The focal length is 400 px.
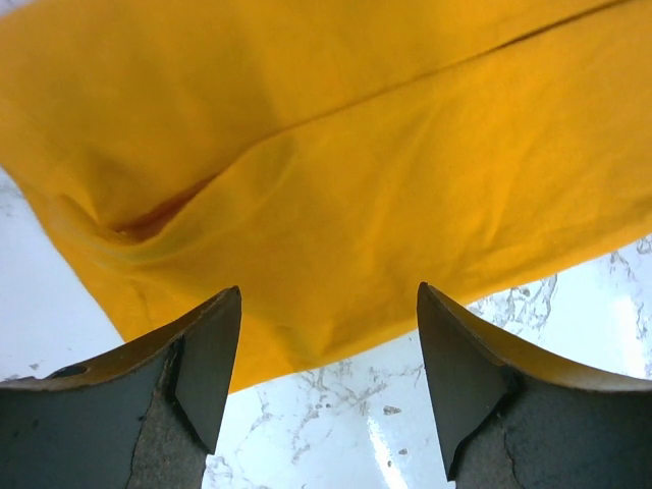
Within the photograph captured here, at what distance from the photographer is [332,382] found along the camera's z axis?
0.226m

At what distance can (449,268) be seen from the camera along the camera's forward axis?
0.208 m

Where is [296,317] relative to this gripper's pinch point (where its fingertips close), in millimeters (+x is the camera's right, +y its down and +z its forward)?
(-16, 19, 58)

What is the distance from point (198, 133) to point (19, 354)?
148mm

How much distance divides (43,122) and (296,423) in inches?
7.71

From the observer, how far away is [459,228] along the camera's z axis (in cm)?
20.1

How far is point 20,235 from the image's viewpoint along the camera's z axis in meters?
0.184

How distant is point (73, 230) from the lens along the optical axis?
0.581 ft

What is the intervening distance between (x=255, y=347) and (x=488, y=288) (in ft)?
0.417

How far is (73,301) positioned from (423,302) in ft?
0.557

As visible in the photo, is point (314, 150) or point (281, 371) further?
point (281, 371)

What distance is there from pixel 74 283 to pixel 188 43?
0.126m

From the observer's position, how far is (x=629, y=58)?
180 mm

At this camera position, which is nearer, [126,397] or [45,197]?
[126,397]

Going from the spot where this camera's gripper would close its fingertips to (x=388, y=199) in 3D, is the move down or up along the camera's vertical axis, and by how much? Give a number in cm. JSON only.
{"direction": "up", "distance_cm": 4.1}

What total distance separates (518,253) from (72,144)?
216 millimetres

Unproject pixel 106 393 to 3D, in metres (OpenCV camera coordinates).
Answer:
(-0.035, 0.023, 0.061)

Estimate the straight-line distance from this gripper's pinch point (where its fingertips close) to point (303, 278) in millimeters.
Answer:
55

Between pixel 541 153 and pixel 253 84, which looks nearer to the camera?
pixel 253 84

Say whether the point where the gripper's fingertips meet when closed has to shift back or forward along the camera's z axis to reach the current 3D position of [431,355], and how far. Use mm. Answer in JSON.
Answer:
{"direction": "back", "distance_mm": 21}

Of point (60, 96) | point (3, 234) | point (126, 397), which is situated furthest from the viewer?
point (3, 234)

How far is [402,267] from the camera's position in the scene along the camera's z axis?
0.206 meters

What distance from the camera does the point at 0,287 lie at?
191 mm

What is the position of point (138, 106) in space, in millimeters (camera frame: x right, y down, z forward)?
(-80, -58, 165)

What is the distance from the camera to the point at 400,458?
0.815ft

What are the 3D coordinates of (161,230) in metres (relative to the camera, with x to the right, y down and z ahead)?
(-0.076, -0.007, 0.177)

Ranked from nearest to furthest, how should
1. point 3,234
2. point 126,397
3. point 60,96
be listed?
point 126,397 → point 60,96 → point 3,234
